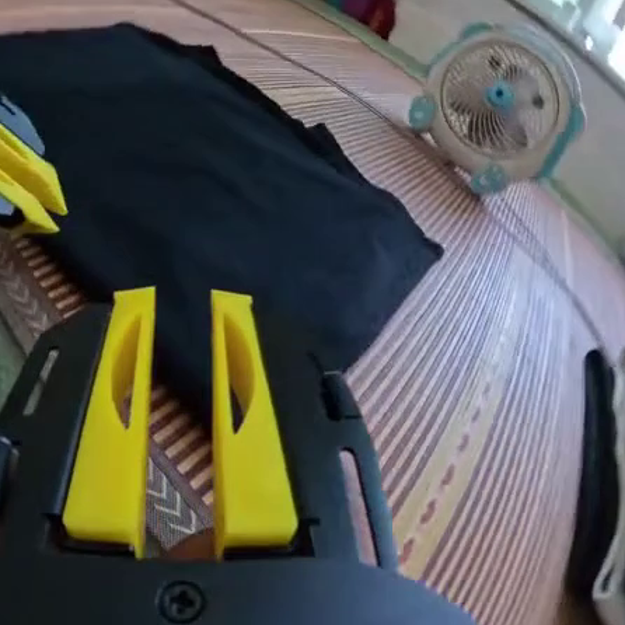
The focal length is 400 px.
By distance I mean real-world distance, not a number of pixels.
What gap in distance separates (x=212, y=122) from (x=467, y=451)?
0.664 m

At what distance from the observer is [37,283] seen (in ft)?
1.174

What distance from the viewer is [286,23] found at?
1549mm

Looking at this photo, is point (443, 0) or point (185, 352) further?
point (443, 0)

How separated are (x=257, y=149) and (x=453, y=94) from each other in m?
0.790

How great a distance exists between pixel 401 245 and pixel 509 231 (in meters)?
0.597

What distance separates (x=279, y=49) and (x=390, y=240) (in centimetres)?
95.0

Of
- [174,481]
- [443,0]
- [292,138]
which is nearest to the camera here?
[174,481]

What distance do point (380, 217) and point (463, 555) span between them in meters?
0.528

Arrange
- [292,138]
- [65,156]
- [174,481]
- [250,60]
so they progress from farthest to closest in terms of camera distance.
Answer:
[250,60] → [292,138] → [65,156] → [174,481]

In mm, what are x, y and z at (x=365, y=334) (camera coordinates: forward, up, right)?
(521, -28, 69)

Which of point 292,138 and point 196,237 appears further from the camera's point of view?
point 292,138

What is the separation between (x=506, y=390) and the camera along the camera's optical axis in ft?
2.087

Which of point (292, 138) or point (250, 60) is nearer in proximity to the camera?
point (292, 138)

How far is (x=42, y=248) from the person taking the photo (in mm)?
386

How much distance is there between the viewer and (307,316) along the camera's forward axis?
1.596 feet

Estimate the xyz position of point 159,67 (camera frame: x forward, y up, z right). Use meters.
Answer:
(0.686, 0.518, -0.290)

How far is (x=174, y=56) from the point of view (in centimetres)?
74.4

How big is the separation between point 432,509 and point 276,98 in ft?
2.856

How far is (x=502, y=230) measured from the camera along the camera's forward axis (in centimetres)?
106.6

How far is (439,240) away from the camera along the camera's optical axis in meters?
0.818

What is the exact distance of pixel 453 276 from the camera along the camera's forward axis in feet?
2.472

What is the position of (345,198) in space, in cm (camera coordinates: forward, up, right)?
(69.0, 19.8, 6.4)
